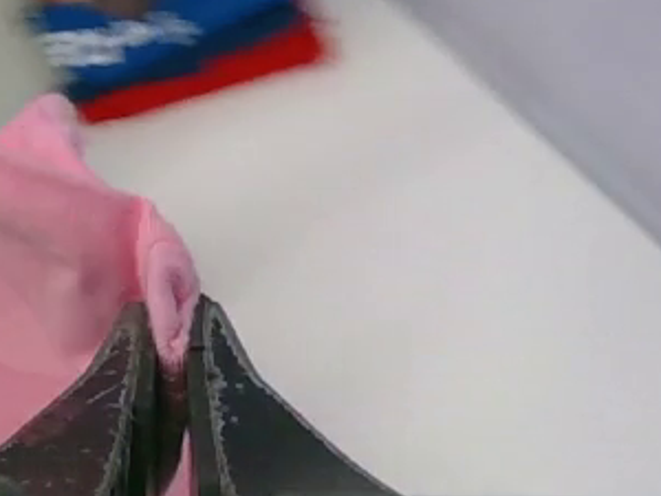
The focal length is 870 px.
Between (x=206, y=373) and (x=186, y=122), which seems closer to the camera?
(x=206, y=373)

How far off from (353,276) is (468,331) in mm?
87

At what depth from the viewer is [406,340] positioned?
24.17 inches

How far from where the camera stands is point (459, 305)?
0.636 m

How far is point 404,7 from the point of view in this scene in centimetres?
77.3

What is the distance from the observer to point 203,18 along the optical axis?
0.647m

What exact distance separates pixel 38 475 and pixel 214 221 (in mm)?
560

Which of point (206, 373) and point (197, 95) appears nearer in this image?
point (206, 373)

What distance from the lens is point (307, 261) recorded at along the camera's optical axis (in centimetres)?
63.0

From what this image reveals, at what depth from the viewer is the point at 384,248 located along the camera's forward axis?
647 mm

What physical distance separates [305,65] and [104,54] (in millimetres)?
172

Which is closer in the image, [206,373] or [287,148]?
[206,373]

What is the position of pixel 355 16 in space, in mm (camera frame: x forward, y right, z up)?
(758, 21, 203)

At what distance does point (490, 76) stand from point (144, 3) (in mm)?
299

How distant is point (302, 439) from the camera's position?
0.090 meters

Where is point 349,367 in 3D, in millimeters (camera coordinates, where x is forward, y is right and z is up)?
(595, 11, -80)

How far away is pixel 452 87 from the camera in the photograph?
736 millimetres

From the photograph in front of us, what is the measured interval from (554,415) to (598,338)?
71mm

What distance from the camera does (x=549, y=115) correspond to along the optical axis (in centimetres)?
73.7

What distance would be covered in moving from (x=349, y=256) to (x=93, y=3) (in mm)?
271

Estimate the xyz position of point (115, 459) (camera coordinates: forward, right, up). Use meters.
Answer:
(0.082, -0.021, -0.020)
